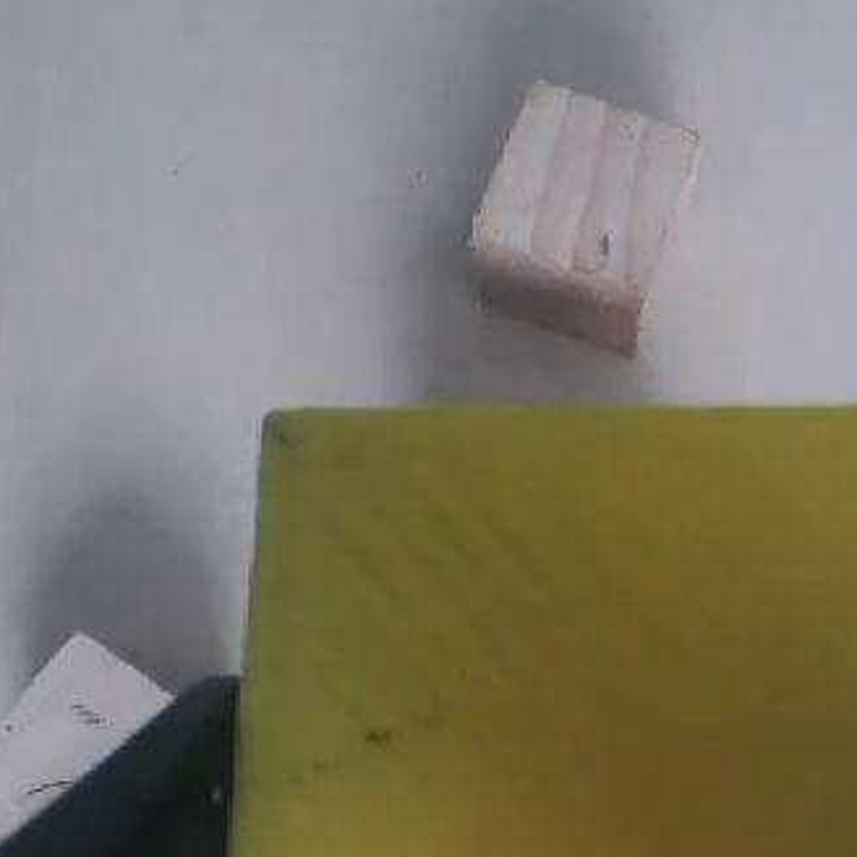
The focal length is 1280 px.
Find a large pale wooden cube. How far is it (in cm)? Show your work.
Location: (586, 197)
Edge pixels: (541, 324), (618, 107)
Span in pixels = sqrt((618 - 541)^2 + (324 - 107)^2) = 230 px
Real span ≈ 6.5 cm
Distance = focal length * real span / span in pixels = 1280 * 6.5 / 230 = 36.2 cm
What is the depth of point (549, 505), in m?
0.10
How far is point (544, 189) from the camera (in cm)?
34.5
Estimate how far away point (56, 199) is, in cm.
39.8
